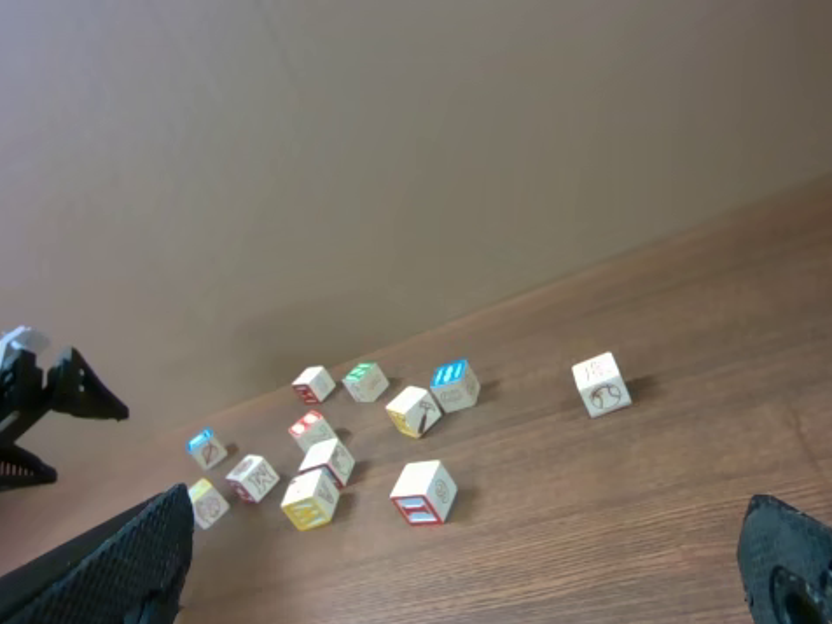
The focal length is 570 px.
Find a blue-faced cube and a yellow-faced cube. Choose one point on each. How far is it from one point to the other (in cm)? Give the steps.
Blue-faced cube: pixel (455, 385), depth ≈ 47.4 cm
Yellow-faced cube: pixel (310, 499), depth ≈ 42.3 cm
Difference in the image plane ≈ 13.3 cm
Depth difference = 47.4 − 42.3 = 5.1 cm
Distance = √(difference in the image plane² + depth difference²) = √(13.3² + 5.1²) = 14.2 cm
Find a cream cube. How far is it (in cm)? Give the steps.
Position in the image: (423, 497)
Edges: (409, 524), (440, 463)
Apparent size = √((440 − 409)² + (524 − 463)²) = 68 px
Real size ≈ 4.7 cm
Distance = focal length × real size / apparent size = 570 × 4.7 / 68 = 39.4 cm
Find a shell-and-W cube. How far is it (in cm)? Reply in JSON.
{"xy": [364, 381], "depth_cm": 56.9}
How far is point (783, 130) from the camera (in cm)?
53.9
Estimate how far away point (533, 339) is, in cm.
53.0
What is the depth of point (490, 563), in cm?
33.0
